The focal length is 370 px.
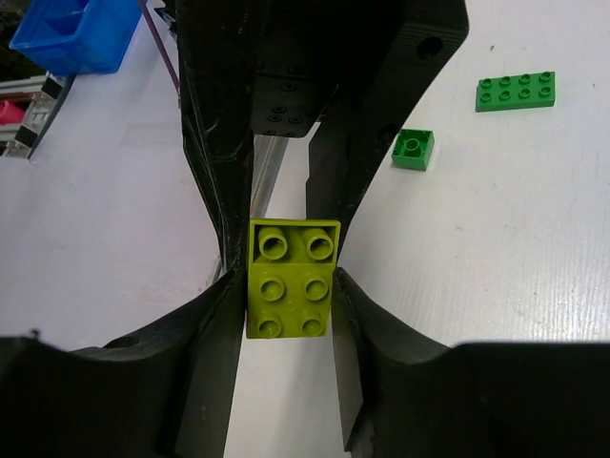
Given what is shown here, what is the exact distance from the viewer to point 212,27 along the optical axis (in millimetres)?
97

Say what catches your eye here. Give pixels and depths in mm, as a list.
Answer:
- small green brick (414, 151): 351 mm
- blue bin (75, 34): 610 mm
- long green brick (515, 93): 341 mm

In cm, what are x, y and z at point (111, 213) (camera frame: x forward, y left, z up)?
(53.1, 27.7, 3.1)

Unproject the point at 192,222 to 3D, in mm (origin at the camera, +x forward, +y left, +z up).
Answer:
(456, 138, 15)

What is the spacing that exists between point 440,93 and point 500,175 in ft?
0.372

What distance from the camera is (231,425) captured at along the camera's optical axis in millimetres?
348

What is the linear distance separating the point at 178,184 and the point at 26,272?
29.9 cm

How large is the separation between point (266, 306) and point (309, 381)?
0.225m

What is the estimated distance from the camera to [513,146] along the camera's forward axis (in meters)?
0.334

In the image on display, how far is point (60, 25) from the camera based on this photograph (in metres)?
0.741

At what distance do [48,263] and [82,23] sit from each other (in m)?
0.399

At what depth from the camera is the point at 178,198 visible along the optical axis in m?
0.482

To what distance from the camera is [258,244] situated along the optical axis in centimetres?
13.2

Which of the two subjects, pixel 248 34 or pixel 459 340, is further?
pixel 459 340

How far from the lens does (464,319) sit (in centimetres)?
30.1

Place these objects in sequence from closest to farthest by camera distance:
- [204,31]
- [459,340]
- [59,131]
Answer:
[204,31] → [459,340] → [59,131]

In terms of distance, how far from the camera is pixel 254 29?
0.099 meters

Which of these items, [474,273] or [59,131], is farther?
[59,131]
